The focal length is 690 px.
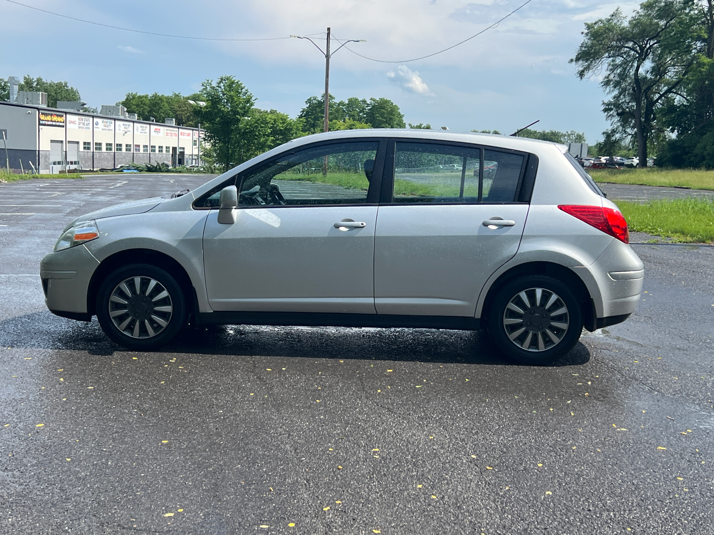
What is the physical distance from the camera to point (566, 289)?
5.32 meters

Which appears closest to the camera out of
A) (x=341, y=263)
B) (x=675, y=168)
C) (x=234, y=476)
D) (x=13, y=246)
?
(x=234, y=476)

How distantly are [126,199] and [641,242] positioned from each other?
63.5 ft

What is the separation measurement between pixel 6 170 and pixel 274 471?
1916 inches

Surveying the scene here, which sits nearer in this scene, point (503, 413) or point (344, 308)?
point (503, 413)

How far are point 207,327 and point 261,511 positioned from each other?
11.9 ft

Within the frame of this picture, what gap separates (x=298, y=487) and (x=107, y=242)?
306cm

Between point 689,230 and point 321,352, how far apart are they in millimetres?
11820

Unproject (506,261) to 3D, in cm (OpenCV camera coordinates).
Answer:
(115, -4, 529)

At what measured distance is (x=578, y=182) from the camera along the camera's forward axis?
536 centimetres

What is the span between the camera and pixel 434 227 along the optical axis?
5277 millimetres

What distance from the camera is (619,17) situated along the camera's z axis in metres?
69.7

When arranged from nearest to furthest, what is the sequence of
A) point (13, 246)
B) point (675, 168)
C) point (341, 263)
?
point (341, 263) < point (13, 246) < point (675, 168)

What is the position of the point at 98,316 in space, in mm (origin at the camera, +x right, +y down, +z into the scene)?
(-2112, 400, 5617)

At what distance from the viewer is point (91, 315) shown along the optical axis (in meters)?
5.78

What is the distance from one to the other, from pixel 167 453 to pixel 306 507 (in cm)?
95

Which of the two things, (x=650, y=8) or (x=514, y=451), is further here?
(x=650, y=8)

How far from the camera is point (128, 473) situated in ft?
11.2

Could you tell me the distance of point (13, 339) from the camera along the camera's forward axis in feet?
19.2

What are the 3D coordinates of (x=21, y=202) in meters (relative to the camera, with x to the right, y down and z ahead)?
(-11.08, -2.16, 22.69)

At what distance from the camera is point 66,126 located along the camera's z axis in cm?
7531

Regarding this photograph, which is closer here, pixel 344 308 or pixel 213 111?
pixel 344 308

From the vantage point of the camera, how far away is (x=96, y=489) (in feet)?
10.7
